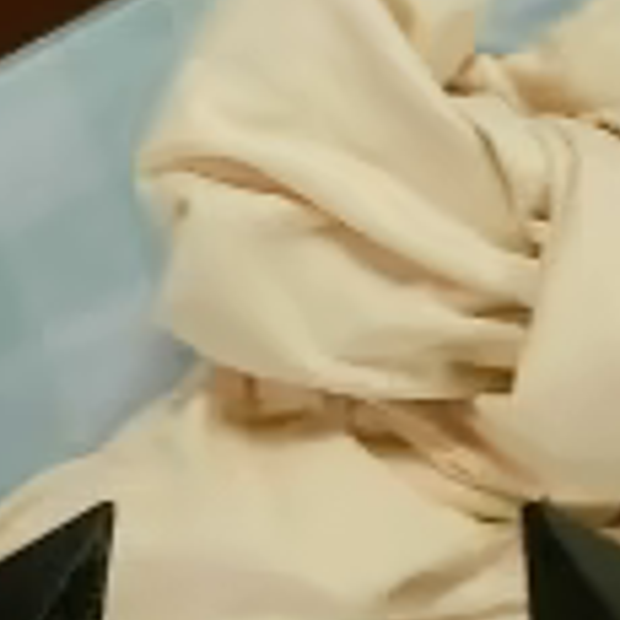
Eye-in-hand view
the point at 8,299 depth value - 39.7 cm
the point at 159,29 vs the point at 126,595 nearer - the point at 126,595
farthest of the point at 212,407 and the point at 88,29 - the point at 88,29
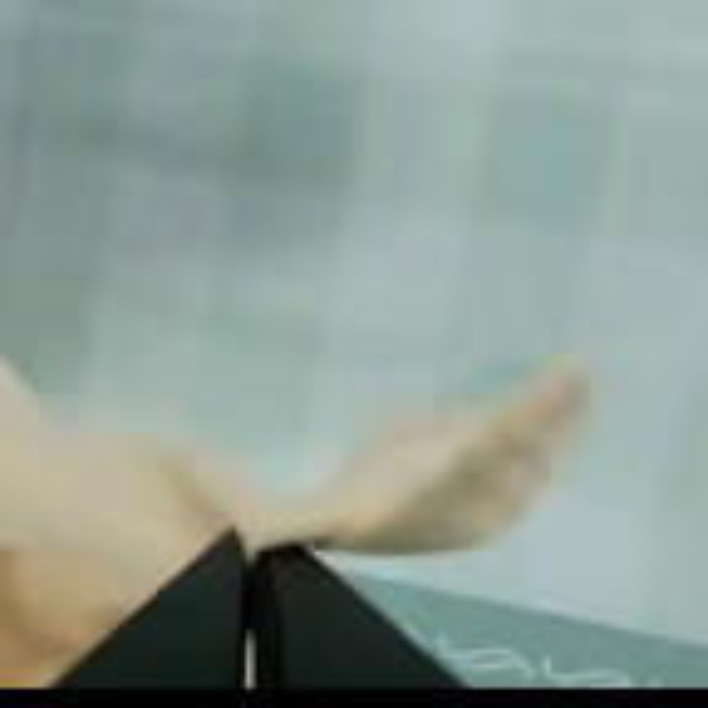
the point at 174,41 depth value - 37.9 cm
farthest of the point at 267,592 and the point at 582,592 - the point at 582,592
